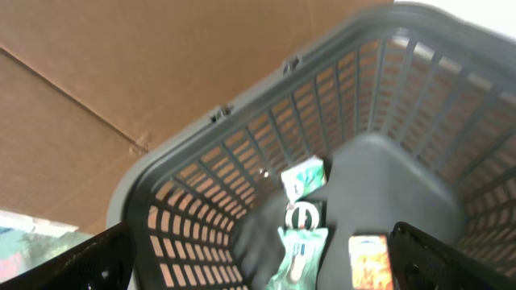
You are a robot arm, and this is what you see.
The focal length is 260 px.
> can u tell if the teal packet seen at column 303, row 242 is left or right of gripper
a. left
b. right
b.
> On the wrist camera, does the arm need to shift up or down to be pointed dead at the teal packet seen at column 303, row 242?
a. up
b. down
b.
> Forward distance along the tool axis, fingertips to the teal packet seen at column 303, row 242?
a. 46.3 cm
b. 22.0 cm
b.
